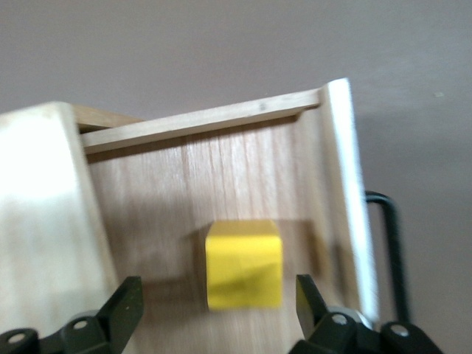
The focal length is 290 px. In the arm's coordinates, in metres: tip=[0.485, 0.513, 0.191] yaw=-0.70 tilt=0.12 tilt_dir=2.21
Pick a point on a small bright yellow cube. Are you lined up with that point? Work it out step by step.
Small bright yellow cube: pixel (243, 248)
Going straight down, the gripper lands at: (221, 276)
Gap right in the picture: about 0.014 m
Gap up in the picture: about 0.018 m
Picture right, in the arm's axes = (cos(yaw), sin(yaw)) = (cos(-0.70), sin(-0.70)) = (0.765, -0.644)
Picture up, in the arm's axes = (-sin(yaw), cos(yaw)) = (0.644, 0.765)
Move = gap right * picture right + gap up * picture up = 0.014 * (0.765, -0.644) + 0.018 * (0.644, 0.765) = (0.022, 0.005) m
Target = tip + move = (0.485, 0.513) + (0.022, 0.005) = (0.507, 0.518) m
Distance to move = sqrt(0.022^2 + 0.005^2) = 0.023 m
Lined up (within 0.02 m)? 0.023 >= 0.02, so no
